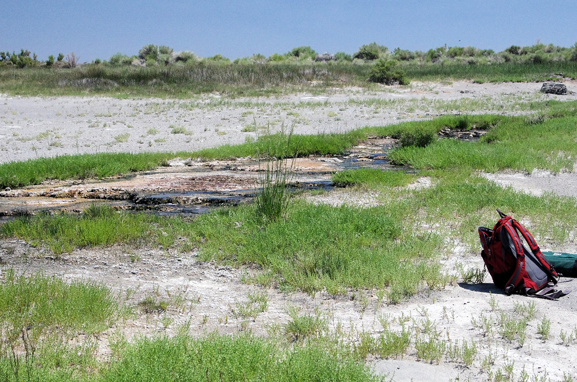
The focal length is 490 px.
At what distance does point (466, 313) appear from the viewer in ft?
14.5

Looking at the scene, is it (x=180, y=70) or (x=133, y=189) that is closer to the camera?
(x=133, y=189)

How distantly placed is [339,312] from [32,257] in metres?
3.89

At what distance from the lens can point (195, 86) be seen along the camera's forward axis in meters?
29.8

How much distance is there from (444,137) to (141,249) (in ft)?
42.4

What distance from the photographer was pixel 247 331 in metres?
4.12

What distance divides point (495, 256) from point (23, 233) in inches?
233

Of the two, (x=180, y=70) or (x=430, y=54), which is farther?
(x=430, y=54)

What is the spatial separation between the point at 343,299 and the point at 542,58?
156 feet

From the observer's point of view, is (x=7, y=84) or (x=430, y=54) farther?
(x=430, y=54)

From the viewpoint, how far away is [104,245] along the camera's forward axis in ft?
21.3

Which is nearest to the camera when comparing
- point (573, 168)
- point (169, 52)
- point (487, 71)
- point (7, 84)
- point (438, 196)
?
point (438, 196)

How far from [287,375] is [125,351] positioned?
1.24m

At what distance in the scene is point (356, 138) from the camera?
16.3 m

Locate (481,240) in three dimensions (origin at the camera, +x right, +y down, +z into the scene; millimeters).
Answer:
(2042, 523, 5180)

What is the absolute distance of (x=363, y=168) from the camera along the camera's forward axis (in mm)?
11403

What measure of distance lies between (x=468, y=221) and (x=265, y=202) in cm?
299

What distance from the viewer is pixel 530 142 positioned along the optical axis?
13.9 meters

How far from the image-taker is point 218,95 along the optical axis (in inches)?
1112

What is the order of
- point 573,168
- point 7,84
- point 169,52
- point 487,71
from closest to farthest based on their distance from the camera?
point 573,168 → point 7,84 → point 487,71 → point 169,52

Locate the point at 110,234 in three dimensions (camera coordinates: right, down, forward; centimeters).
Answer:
(-239, 59, 662)

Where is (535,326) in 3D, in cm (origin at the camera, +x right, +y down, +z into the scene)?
(205, 112, 405)

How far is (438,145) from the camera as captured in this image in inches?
548
